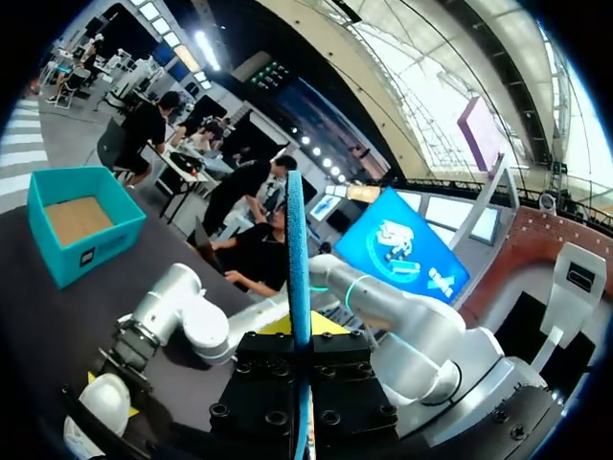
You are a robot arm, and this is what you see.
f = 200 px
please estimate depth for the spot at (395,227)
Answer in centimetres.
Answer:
140.0 centimetres.
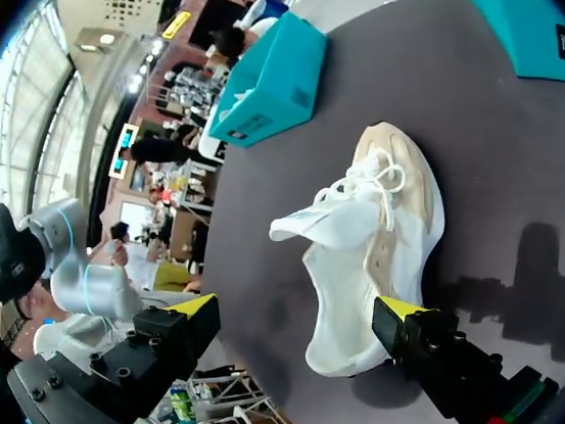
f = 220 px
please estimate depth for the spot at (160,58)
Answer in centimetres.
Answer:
384.8 centimetres.
